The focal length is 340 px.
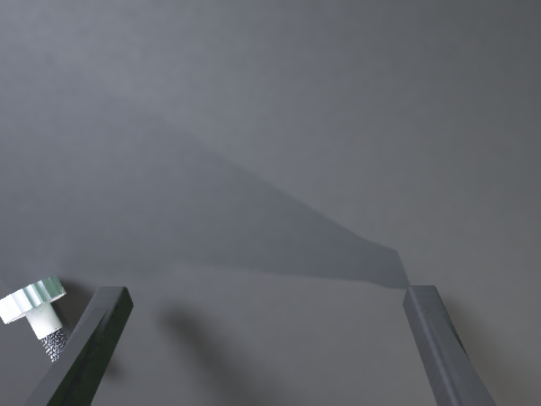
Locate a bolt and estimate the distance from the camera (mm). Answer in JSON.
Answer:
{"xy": [37, 311], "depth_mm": 127}

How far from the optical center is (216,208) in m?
0.132

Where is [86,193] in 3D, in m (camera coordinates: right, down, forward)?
(-0.070, -0.004, 0.137)

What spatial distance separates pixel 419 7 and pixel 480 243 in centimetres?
8.9

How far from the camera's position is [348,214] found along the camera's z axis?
0.416ft

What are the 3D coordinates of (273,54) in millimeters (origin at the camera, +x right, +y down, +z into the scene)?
(1, -55, 128)

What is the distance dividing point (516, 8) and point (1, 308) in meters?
0.208

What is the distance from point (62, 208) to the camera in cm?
13.8

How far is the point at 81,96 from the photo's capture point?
136mm

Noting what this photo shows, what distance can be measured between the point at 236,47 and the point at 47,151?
0.083 m

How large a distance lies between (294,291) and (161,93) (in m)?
0.090

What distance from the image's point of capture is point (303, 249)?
12.9cm

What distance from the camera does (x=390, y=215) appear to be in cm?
12.5

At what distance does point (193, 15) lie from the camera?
0.430ft

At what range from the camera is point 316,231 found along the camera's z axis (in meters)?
0.128
